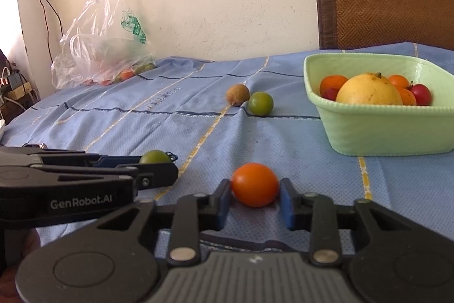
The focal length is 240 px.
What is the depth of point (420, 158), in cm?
17.3
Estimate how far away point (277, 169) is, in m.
0.19
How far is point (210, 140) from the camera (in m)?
0.24
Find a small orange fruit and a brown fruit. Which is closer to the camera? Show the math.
Small orange fruit: pixel (255, 184), depth ≈ 13.6 cm
Brown fruit: pixel (238, 94), depth ≈ 29.2 cm
Depths: 13.6 < 29.2
Answer: small orange fruit
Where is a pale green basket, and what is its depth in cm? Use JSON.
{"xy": [389, 133], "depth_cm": 16.3}
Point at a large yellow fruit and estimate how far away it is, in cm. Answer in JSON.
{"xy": [368, 89], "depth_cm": 17.4}
